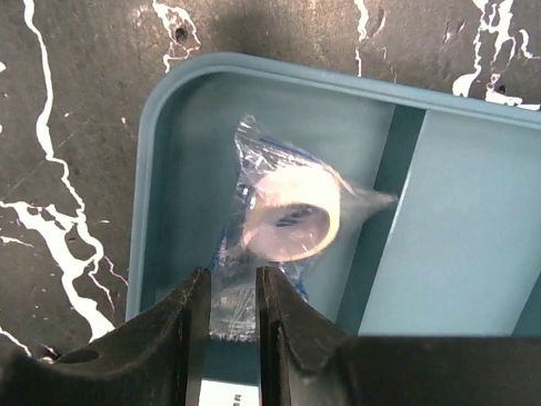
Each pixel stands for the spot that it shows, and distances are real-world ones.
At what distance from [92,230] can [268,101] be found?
0.078 m

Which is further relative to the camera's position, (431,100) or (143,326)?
(431,100)

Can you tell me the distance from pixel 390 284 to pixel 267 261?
4.9 centimetres

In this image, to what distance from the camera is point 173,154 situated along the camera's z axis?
0.147m

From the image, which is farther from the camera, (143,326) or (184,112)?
(184,112)

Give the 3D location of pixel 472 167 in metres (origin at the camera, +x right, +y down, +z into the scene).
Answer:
(0.071, -0.012, 0.155)

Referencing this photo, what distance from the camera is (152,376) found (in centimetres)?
6.2

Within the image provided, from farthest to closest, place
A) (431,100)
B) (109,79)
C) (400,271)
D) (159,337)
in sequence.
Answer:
(400,271) → (109,79) → (431,100) → (159,337)

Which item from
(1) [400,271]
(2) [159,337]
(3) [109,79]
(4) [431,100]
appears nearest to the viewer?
(2) [159,337]

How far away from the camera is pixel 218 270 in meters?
0.158

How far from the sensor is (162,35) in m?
0.137

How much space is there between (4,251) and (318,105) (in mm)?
126

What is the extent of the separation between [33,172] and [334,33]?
0.365 ft

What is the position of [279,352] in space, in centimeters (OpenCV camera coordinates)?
(0.2, 2.8, 8.0)

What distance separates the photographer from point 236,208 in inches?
5.97

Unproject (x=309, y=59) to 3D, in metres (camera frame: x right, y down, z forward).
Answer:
(0.012, -0.046, 0.142)

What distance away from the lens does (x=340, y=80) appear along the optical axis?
117 millimetres

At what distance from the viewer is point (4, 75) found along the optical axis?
0.138 meters

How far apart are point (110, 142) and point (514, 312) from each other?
16.9 centimetres

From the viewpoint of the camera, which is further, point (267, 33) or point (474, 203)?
point (474, 203)

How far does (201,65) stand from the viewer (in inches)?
4.48

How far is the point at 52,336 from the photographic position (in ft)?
0.561

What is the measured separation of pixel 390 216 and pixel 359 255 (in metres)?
0.026
